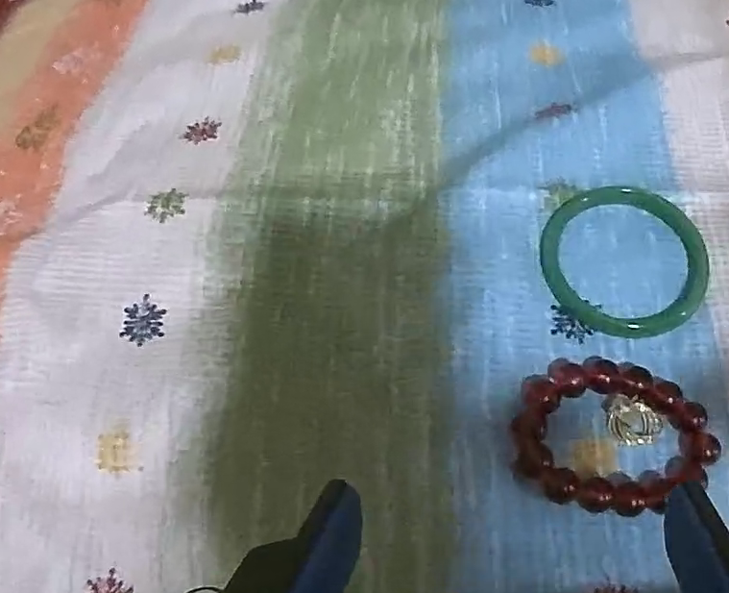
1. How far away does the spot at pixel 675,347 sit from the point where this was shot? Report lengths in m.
0.214 metres.
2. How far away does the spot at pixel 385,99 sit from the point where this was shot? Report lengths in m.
0.301 metres.
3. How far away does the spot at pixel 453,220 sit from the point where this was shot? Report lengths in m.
0.257 metres.
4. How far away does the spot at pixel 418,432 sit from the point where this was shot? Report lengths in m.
0.212 metres.
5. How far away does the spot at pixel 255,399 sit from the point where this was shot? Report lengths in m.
0.225 metres.
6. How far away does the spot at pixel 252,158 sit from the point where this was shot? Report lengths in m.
0.291 metres.
